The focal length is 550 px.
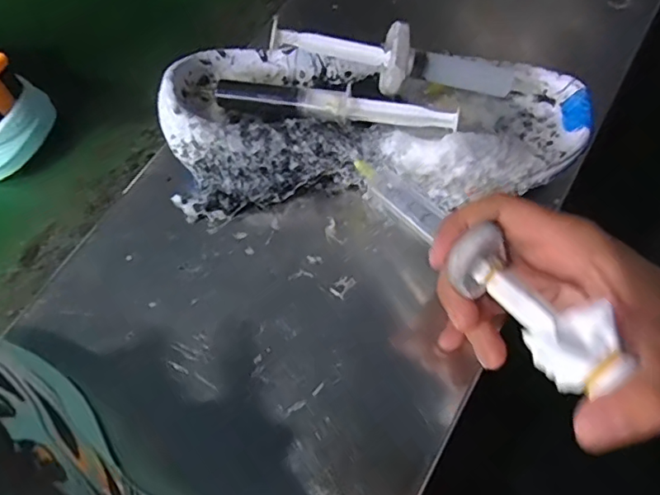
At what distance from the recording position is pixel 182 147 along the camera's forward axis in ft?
1.03

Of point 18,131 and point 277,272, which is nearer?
point 277,272

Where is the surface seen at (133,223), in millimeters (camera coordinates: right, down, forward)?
(-118, -14, 331)

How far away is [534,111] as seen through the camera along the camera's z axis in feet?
1.10

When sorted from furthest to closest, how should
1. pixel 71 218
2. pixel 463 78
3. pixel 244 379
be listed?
pixel 71 218, pixel 463 78, pixel 244 379

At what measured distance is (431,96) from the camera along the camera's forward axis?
347 mm

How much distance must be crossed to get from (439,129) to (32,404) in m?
0.24

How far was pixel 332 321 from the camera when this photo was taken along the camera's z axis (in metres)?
0.31

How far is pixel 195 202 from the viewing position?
33.6 cm

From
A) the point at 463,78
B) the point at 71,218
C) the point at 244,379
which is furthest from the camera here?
the point at 71,218

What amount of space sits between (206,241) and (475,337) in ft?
0.54

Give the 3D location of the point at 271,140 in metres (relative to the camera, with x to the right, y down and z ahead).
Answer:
(-0.031, -0.058, 0.298)

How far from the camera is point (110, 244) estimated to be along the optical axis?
0.33m

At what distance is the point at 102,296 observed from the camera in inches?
12.34

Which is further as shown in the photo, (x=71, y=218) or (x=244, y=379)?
(x=71, y=218)

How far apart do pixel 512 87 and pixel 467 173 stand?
0.269 ft

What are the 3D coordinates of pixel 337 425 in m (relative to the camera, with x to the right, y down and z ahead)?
(0.004, 0.092, 0.287)

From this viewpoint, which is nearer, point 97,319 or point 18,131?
point 97,319

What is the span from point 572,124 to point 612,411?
18.5 cm

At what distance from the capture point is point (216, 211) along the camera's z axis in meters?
0.33

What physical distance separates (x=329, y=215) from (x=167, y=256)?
99mm

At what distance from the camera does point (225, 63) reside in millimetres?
336

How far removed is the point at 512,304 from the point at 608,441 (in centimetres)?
6.3
